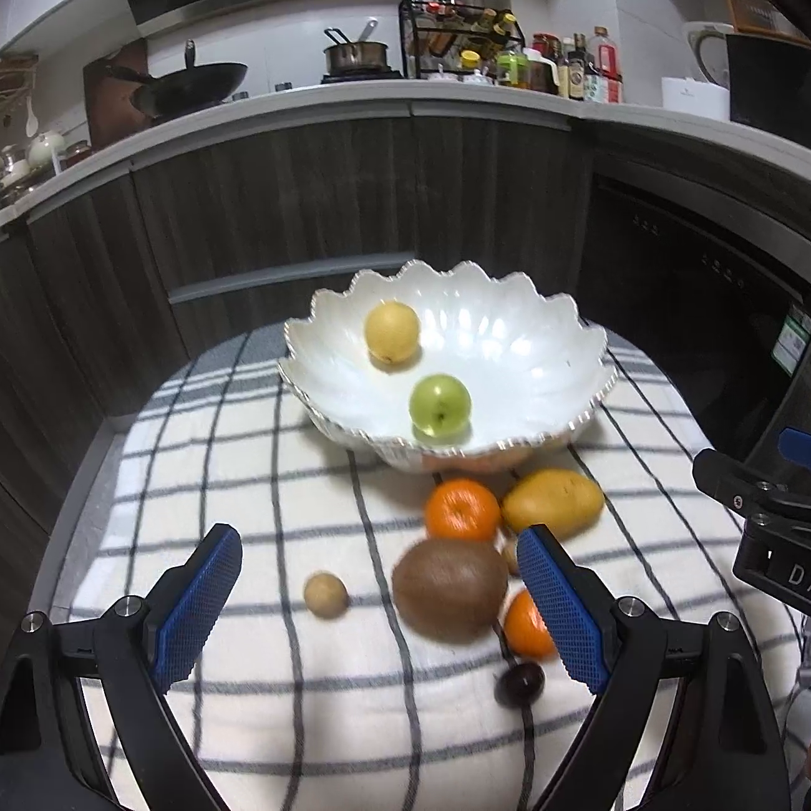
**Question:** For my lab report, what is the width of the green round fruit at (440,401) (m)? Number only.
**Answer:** 0.047

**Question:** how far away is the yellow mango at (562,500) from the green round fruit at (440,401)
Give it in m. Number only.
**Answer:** 0.111

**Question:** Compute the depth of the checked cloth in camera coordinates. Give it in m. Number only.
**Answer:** 0.165

